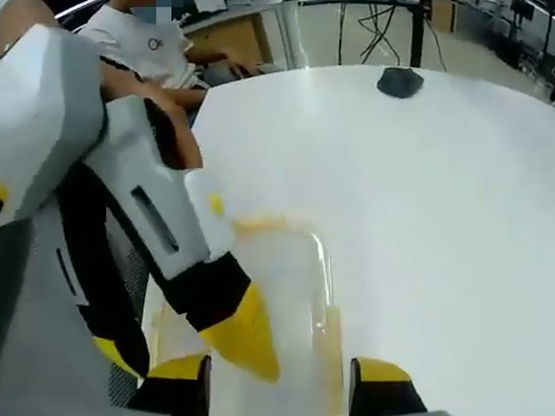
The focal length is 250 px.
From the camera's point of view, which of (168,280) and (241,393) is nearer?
(168,280)

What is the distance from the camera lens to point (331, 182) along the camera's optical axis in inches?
10.44

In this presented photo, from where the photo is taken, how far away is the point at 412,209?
23.0cm

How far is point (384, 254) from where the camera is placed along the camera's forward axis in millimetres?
210

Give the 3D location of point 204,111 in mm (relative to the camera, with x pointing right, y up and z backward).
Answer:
(-130, 178, -409)

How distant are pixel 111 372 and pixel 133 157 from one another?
0.269 metres

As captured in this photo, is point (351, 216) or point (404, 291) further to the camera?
point (351, 216)

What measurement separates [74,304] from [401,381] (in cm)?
29.7

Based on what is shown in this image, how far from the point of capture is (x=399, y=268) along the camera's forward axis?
7.86 inches

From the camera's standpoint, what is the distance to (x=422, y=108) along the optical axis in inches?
12.59

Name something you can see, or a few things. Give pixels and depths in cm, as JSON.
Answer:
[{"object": "white bench", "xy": [461, 210], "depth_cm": 21.7}]

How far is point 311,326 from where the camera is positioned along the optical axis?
0.186 meters

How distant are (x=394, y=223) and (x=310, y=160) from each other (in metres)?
0.122

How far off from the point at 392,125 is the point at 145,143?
324 millimetres

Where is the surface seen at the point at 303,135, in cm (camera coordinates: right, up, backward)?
(3.4, 9.7, -31.6)

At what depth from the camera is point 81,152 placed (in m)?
0.063

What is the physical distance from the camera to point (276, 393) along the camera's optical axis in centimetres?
15.8

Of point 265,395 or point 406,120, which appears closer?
point 265,395
